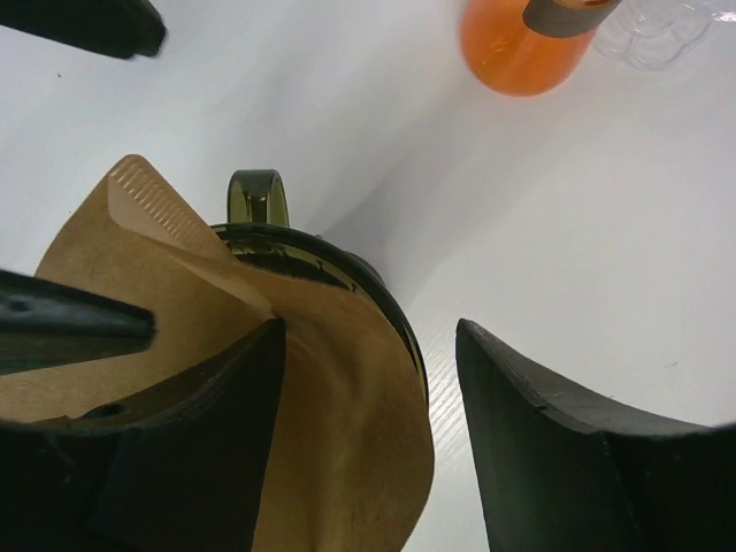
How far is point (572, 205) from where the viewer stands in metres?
0.332

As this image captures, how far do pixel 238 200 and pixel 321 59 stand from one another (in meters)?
0.232

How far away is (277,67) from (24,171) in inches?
8.06

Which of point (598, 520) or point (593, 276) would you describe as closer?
point (598, 520)

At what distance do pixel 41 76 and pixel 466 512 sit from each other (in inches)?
17.95

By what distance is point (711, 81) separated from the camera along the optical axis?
32.9 centimetres

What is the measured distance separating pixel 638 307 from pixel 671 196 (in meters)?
0.086

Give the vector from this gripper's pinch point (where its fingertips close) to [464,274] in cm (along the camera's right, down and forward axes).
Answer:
(6.8, -2.0, 18.4)

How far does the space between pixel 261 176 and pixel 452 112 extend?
0.225m

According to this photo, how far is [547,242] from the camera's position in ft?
1.091

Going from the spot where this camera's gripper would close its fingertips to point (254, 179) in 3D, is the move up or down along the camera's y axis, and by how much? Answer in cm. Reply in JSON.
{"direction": "up", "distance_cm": 4.8}

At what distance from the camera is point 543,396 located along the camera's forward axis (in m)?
0.084

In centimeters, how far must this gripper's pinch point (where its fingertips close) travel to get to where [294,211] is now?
20.2

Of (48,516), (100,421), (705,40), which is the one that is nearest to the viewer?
(48,516)

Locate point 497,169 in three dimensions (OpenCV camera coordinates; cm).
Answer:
(9.1, -8.0, 33.1)

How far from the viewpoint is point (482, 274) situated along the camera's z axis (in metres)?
0.333

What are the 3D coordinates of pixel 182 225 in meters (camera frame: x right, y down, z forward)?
(-0.046, -0.013, 0.107)

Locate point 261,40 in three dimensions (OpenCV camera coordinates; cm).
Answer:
(-8.2, -17.5, 32.8)

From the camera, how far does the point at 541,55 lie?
28.0cm

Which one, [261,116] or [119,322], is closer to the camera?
[119,322]

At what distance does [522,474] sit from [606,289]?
291 mm

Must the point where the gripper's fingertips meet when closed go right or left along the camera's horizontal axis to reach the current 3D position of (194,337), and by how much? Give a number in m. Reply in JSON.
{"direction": "left", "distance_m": 0.047}

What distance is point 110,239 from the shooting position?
0.104 m

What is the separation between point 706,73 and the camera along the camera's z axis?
0.329 metres

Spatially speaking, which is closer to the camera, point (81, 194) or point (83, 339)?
point (83, 339)

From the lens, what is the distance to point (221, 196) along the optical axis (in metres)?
0.332

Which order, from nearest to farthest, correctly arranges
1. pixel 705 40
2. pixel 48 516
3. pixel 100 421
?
1. pixel 48 516
2. pixel 100 421
3. pixel 705 40
